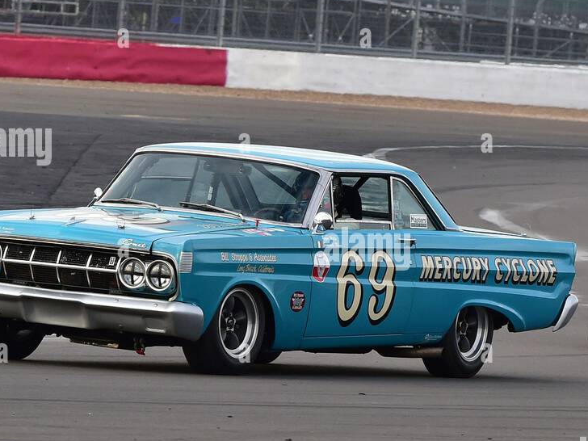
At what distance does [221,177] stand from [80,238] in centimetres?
131

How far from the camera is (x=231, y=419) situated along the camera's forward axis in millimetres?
9458

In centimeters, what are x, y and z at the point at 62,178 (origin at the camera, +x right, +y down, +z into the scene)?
(-307, -56, 2423)

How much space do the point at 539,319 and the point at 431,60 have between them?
30.9 metres

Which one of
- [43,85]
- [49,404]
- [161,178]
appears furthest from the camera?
[43,85]

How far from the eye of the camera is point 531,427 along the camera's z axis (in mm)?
9982

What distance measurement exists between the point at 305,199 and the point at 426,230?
1.07m

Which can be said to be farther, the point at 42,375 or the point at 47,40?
the point at 47,40

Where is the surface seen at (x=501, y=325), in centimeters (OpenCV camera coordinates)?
(148, 75, 1281)

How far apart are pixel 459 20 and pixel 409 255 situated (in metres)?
31.9

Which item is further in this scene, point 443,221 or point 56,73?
point 56,73

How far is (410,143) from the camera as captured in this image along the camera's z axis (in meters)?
32.7

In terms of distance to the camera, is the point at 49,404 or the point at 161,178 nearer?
the point at 49,404

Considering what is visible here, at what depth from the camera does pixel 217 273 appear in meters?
10.7

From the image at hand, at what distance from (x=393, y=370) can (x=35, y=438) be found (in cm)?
485

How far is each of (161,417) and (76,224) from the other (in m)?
1.85

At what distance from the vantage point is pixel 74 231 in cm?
1074

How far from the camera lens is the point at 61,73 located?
1591 inches

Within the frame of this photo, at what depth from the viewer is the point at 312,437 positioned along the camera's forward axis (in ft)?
29.9

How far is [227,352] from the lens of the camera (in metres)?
11.0

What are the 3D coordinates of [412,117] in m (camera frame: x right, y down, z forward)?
(2.48, -2.16, 38.07)

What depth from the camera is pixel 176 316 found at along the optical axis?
10.4m

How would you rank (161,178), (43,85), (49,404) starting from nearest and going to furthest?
(49,404) → (161,178) → (43,85)
